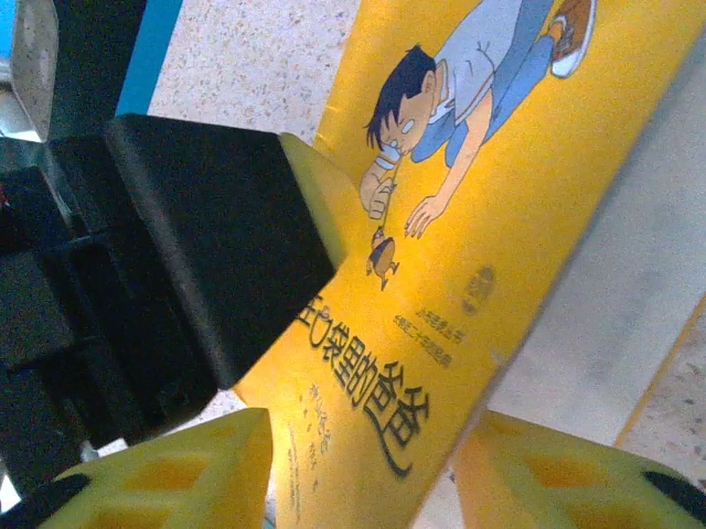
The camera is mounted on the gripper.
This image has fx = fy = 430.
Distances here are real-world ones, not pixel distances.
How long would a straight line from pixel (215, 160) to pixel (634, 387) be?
117 mm
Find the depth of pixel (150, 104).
320 mm
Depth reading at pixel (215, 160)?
94 mm
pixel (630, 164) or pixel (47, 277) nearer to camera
pixel (47, 277)
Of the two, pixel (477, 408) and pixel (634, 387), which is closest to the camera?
pixel (477, 408)
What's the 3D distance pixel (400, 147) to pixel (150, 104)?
255 mm
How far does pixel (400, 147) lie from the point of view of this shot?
147 mm
